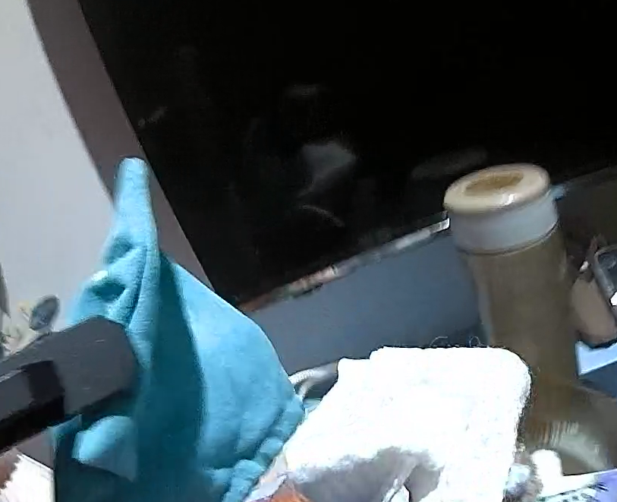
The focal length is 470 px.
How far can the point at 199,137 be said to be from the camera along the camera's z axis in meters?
0.32

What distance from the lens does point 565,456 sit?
0.28m

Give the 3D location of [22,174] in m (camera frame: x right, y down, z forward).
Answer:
(-0.293, -0.096, 0.415)

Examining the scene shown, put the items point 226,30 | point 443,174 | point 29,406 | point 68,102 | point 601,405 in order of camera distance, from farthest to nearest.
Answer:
point 68,102 > point 443,174 > point 226,30 > point 601,405 > point 29,406

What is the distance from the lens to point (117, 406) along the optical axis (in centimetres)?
10.6

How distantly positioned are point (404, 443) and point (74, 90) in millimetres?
443

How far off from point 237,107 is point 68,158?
8.35 inches

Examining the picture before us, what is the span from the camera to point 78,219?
17.12 inches

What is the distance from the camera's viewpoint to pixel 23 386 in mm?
90

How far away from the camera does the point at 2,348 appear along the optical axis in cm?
42.5

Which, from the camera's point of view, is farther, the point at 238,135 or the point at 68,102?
the point at 68,102

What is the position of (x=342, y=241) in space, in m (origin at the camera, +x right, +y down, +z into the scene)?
(0.025, -0.007, 0.344)

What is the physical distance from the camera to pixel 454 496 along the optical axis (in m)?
0.08

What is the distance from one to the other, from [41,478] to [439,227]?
0.48 meters

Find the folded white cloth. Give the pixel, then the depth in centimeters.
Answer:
[422, 427], 9.0 centimeters

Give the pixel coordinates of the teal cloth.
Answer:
[176,402]

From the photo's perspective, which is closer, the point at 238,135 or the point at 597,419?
the point at 597,419

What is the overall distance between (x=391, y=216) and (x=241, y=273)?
0.12 metres

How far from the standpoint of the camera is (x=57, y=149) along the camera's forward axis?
1.350 feet
